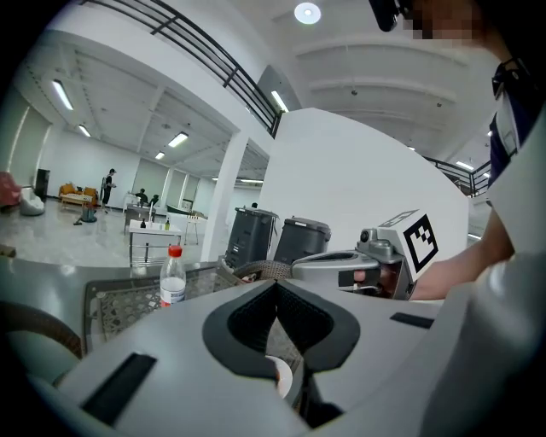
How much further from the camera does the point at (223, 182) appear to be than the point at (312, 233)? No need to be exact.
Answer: That's about 0.6 m.
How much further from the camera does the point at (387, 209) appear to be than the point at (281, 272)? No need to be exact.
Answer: That's about 0.6 m.
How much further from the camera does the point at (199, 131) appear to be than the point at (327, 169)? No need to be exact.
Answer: That's about 0.3 m.
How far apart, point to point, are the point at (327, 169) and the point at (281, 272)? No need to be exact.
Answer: Looks like 1.9 m.
